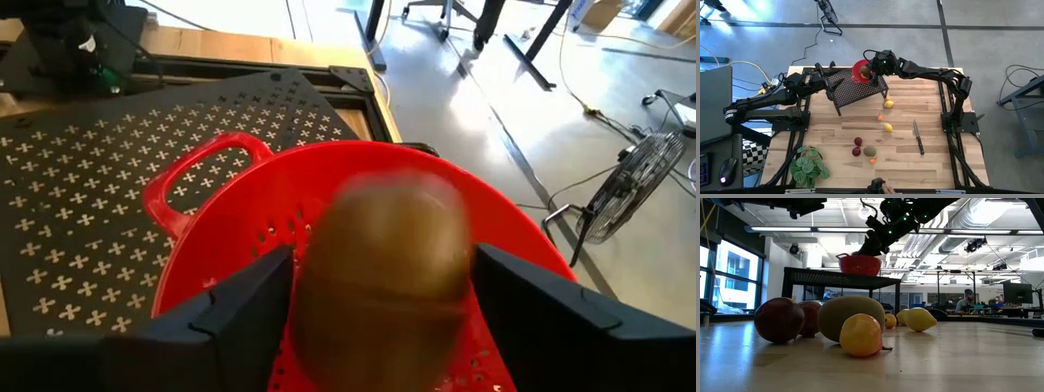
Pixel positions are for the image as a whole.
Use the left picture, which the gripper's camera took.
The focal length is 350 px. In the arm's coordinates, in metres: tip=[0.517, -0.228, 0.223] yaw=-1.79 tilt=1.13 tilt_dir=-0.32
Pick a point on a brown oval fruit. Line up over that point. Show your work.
Brown oval fruit: at (383, 262)
Going straight down, the gripper lands at: (389, 256)
Gap right in the image: about -0.009 m
Gap up in the image: about -0.018 m
Image right, in the arm's axes = (cos(yaw), sin(yaw)) = (cos(-1.79), sin(-1.79)) = (-0.217, -0.976)
Image up, in the arm's axes = (-sin(yaw), cos(yaw)) = (0.976, -0.217)
Move = gap right * image right + gap up * image up = -0.009 * (-0.217, -0.976) + (-0.018) * (0.976, -0.217) = (-0.016, 0.013) m
Goal = tip + move = (0.517, -0.228) + (-0.016, 0.013) = (0.501, -0.215) m
Length of the move = sqrt((-0.016)^2 + 0.013^2) = 0.021 m
Already lined up (within 0.02 m)? 0.021 >= 0.02, so no
